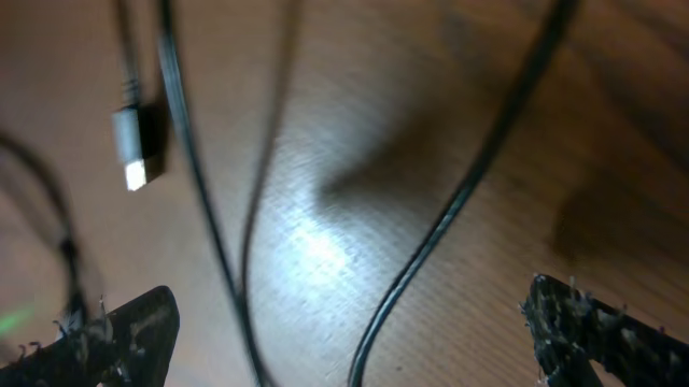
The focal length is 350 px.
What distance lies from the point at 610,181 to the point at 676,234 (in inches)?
0.89

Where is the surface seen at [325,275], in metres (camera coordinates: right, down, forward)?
(-0.006, 0.034, 0.142)

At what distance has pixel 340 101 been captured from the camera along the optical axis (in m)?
0.12

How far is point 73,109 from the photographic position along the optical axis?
0.17 metres

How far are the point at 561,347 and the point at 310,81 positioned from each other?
10.7cm

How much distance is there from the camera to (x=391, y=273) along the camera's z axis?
0.13m

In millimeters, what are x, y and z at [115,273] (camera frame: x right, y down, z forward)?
(-125, 45, 192)

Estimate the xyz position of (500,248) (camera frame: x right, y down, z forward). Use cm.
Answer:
(5.2, 1.9, 11.5)

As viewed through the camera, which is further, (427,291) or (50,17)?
(50,17)

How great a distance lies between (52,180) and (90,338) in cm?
16.9

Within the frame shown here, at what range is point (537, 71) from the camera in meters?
0.10

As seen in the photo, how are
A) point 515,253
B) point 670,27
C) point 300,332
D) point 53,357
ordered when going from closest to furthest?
point 53,357, point 670,27, point 515,253, point 300,332

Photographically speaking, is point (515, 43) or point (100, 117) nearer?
point (515, 43)

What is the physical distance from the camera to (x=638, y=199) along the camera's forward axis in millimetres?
98

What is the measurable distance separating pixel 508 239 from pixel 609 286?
32 mm

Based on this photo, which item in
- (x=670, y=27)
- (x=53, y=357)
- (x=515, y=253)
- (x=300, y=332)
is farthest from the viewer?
(x=300, y=332)

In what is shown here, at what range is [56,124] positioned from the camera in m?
0.18

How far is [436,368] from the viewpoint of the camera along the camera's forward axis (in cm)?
13.5

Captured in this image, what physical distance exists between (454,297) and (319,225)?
5.6 centimetres

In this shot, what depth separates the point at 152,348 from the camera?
85 mm

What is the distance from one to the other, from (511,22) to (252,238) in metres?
0.12

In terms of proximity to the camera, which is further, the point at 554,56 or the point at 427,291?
the point at 427,291

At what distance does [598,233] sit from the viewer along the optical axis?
0.10 m
